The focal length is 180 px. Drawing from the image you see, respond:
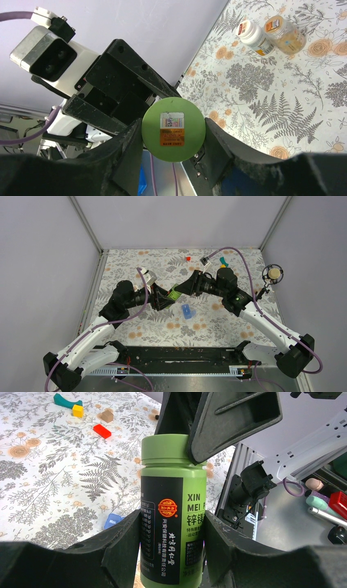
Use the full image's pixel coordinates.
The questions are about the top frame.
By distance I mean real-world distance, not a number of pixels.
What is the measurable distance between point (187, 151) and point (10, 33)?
700 millimetres

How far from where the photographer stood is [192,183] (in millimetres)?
538

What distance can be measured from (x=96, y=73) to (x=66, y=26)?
53 mm

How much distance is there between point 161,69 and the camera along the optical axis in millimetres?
790

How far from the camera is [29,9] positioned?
52.3 centimetres

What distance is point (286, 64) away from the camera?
40.5 cm

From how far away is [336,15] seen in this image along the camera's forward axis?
35.1 centimetres

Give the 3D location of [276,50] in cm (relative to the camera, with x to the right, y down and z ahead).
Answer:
(25.1, -12.3, 43.7)

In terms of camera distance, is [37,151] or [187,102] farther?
[37,151]

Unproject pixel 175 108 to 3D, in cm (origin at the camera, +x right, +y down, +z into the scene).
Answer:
(0.0, 0.6, 12.6)

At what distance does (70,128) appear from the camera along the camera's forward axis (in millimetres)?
445

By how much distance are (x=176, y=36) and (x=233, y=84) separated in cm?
34.6

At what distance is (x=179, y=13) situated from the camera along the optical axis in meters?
0.685

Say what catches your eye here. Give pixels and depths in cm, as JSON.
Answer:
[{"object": "amber bottle", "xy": [286, 32], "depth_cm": 34.8}, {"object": "white bottle", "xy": [254, 36], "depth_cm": 40.0}]

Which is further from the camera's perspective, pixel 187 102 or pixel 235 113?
pixel 235 113

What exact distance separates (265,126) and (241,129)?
0.212ft

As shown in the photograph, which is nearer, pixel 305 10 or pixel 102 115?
pixel 102 115

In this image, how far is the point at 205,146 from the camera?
12.3 cm
